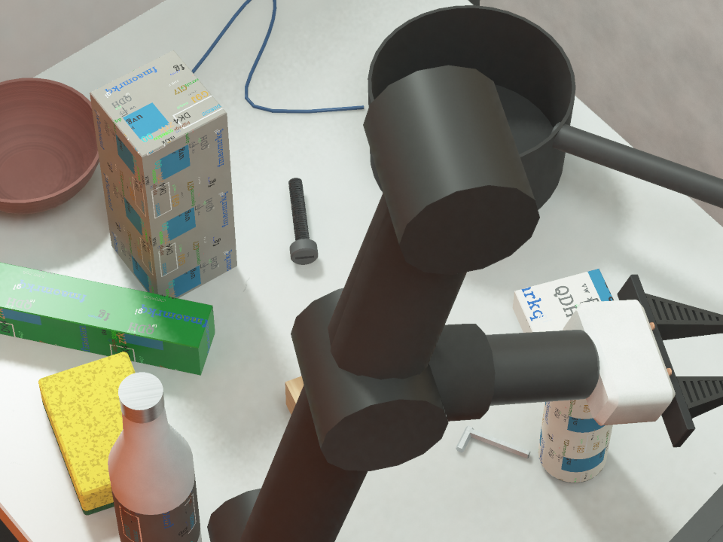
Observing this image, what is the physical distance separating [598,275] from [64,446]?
17.64 inches

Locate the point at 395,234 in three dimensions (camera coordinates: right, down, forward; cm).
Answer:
(1.8, -2.0, 124.8)

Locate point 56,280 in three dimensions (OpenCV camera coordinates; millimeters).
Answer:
(-242, 7, 1813)

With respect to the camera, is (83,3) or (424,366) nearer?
(424,366)

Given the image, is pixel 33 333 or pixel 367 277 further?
pixel 33 333

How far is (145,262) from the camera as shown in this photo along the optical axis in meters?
1.815

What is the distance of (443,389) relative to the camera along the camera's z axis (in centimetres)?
135.9

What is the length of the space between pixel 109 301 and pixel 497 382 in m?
0.508

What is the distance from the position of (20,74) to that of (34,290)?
0.475 metres

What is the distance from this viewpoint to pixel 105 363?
1.777 meters

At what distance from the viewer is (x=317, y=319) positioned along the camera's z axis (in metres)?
1.359

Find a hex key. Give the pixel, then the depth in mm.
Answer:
[489,440], 1770 mm

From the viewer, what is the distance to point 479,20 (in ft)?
6.302

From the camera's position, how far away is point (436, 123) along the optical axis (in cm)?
121.0

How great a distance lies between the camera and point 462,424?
1.786 m

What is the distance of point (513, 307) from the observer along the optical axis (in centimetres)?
184.5

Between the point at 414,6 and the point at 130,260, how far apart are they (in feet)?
1.232

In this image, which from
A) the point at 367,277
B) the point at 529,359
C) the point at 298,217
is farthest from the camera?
the point at 298,217
